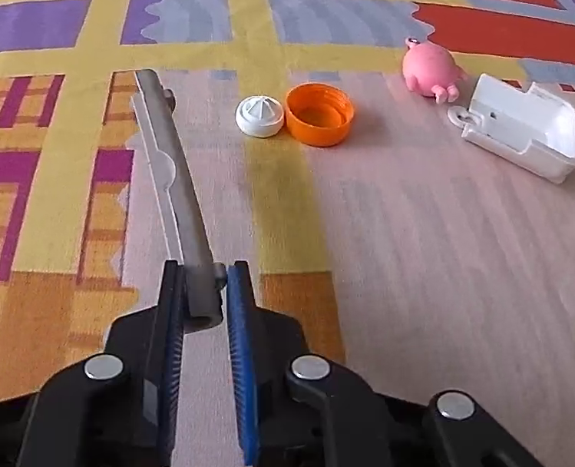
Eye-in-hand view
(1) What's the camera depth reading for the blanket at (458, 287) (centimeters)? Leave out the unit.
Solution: 17.0
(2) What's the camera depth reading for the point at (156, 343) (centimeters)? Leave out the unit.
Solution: 8.8
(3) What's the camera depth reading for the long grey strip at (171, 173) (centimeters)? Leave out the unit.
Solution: 14.8
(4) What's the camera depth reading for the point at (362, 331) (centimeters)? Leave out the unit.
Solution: 15.6
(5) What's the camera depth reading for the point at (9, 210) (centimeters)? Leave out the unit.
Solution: 16.2
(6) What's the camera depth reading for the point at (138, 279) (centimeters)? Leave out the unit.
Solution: 15.5
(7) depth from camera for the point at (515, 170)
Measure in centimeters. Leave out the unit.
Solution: 21.0
